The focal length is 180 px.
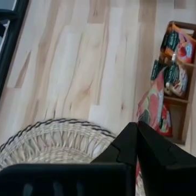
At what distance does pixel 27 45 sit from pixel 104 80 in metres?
0.229

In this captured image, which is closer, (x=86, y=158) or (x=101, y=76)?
(x=86, y=158)

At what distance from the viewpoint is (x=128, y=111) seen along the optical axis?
37.1cm

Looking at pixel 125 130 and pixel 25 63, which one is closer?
pixel 125 130

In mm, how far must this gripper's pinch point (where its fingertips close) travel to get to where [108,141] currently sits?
262

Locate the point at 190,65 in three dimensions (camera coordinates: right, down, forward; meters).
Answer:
(0.177, -0.063, 0.318)

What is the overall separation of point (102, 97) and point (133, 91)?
70 millimetres

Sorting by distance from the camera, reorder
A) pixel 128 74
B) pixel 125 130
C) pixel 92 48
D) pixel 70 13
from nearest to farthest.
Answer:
pixel 125 130 → pixel 128 74 → pixel 92 48 → pixel 70 13

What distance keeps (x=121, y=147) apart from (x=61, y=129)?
33.4 cm

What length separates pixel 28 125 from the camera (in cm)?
41.2

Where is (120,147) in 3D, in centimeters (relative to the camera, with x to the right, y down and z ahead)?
(0.9, 2.0, 7.0)

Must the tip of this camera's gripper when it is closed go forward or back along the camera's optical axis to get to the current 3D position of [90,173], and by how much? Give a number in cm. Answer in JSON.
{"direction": "back", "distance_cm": 7.2}

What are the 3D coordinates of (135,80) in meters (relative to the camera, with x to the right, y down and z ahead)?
(0.085, -0.040, 0.387)

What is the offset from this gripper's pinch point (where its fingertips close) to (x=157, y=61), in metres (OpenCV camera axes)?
(0.086, -0.088, 0.209)

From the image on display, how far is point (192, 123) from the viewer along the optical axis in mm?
335

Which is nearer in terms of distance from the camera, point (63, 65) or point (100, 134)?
point (100, 134)

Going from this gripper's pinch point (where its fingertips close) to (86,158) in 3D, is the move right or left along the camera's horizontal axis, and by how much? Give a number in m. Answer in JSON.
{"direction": "left", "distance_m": 0.047}

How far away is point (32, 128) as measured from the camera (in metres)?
0.408

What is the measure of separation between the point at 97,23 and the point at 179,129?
323mm

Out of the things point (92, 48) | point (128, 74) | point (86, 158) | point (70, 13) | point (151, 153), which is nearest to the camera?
point (151, 153)

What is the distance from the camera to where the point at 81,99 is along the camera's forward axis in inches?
15.86

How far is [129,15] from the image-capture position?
1.432 ft

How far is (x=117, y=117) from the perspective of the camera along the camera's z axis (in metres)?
0.374

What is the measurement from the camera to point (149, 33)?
41.0cm

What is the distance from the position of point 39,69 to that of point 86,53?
0.122 meters

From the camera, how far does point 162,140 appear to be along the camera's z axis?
75mm

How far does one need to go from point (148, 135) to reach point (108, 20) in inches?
16.67
